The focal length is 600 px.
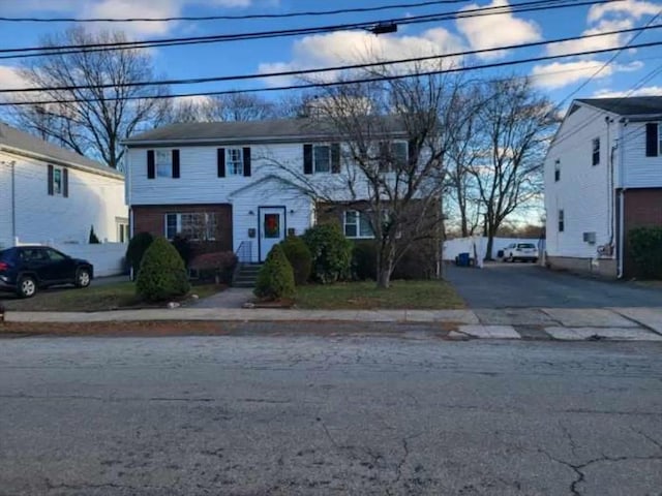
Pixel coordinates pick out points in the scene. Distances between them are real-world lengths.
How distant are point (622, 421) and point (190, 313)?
11.1 metres

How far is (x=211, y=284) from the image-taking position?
2202 cm

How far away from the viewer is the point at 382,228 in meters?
18.3

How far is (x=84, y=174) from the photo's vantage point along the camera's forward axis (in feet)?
114

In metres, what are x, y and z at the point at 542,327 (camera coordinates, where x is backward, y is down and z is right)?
(-12.48, 1.65, 4.40)

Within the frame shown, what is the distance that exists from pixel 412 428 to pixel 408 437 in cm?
26

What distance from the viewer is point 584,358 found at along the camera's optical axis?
30.1 ft

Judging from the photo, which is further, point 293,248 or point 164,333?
point 293,248

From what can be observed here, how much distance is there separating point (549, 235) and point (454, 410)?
111 ft

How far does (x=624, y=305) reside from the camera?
51.1 ft

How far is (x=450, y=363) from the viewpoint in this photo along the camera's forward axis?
8.67 m

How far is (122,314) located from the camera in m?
15.1

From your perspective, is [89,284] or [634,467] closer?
[634,467]

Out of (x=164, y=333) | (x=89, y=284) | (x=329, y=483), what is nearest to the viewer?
(x=329, y=483)

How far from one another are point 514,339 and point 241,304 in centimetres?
795

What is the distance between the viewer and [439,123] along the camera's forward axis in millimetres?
18203

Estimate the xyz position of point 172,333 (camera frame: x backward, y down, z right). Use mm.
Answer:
(-12445, 1771, -3295)

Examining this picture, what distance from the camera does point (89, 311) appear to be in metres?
16.0

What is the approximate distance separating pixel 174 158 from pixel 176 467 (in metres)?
24.3

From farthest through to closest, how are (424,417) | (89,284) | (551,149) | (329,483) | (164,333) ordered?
(551,149)
(89,284)
(164,333)
(424,417)
(329,483)

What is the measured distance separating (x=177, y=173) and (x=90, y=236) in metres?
10.4

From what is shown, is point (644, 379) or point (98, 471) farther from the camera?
point (644, 379)

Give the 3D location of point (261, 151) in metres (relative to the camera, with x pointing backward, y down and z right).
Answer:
(-26.91, -4.34, -3.13)
